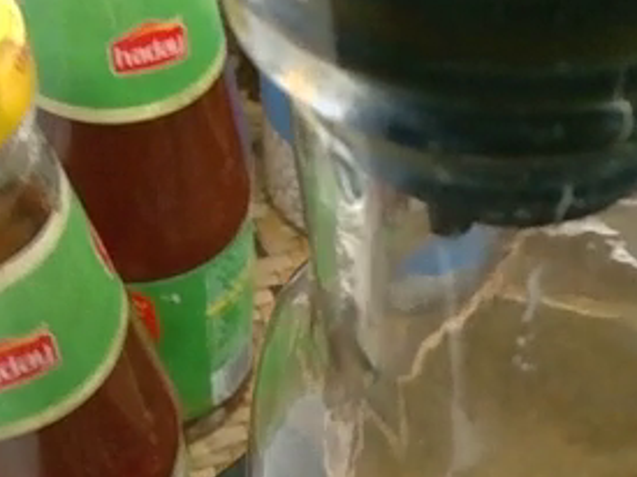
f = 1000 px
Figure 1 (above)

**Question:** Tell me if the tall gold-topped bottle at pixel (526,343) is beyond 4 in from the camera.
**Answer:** no

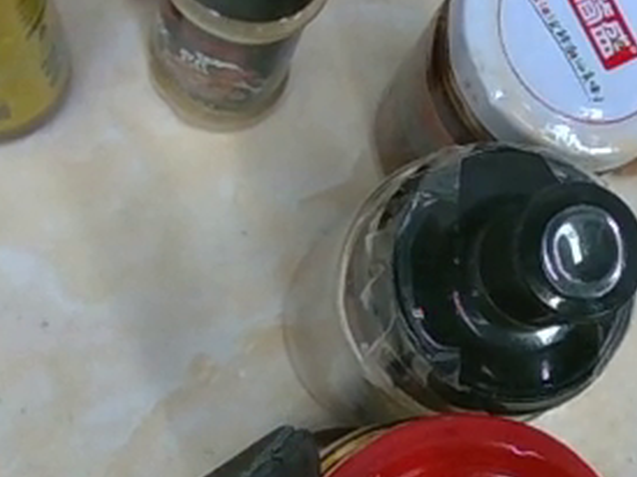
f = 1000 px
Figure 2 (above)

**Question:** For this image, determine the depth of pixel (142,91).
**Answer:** 12.2 in

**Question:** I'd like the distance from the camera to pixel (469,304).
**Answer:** 7.6 in

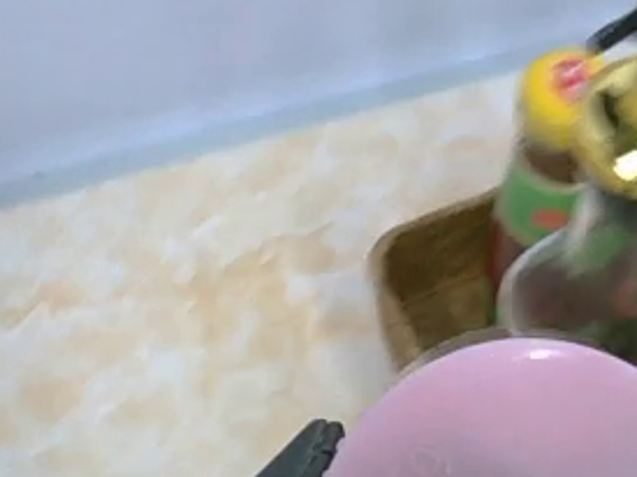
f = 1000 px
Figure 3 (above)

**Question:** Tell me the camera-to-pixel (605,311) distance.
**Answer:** 9.9 in

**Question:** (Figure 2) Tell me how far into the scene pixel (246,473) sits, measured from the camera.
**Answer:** 4.8 in

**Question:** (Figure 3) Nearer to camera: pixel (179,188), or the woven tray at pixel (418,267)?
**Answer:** the woven tray at pixel (418,267)

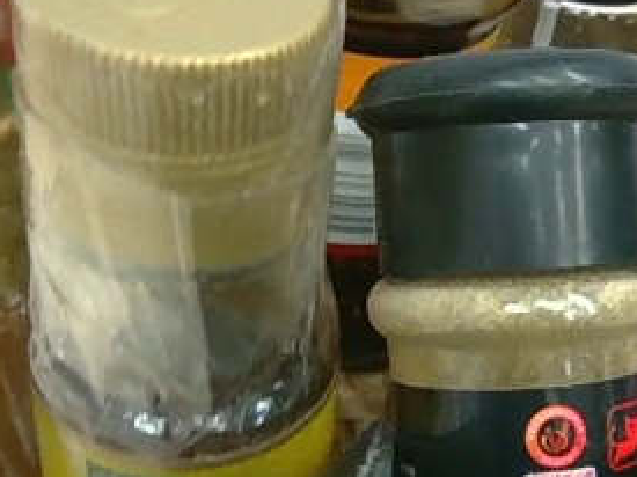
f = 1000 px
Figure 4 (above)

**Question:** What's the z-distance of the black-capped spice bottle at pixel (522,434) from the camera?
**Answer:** 4.3 in

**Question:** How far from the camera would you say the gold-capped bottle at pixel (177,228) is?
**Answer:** 3.8 in

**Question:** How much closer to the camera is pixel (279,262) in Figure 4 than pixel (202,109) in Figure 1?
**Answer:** 4.1 in

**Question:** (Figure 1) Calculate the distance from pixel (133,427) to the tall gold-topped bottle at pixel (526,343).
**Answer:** 4.7 in

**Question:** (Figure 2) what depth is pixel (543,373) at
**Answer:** 7.7 in

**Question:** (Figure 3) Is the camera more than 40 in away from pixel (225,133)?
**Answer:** no

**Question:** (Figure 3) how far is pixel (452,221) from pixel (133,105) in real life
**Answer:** 7.7 in

